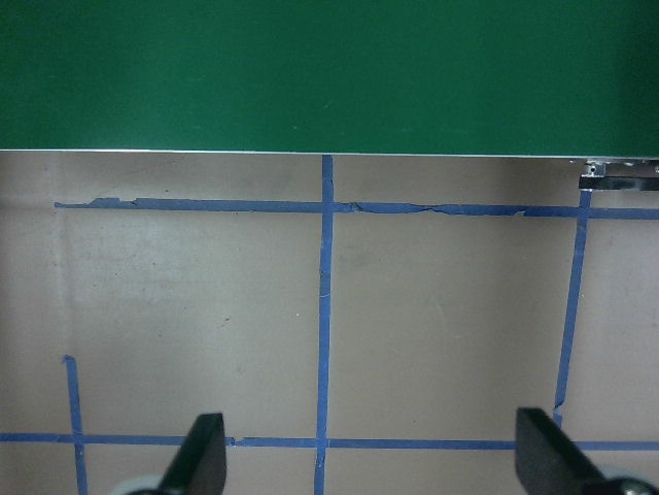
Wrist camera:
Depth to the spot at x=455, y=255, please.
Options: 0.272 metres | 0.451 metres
0.451 metres
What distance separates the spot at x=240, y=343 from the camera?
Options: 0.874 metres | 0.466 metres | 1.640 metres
0.466 metres
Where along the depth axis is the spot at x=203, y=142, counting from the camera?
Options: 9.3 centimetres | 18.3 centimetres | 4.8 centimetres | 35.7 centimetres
35.7 centimetres
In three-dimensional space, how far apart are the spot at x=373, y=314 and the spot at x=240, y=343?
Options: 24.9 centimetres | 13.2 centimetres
13.2 centimetres
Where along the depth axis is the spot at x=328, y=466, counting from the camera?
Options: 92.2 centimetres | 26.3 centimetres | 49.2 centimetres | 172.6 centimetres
49.2 centimetres
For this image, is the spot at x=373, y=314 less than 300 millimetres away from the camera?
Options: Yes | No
No
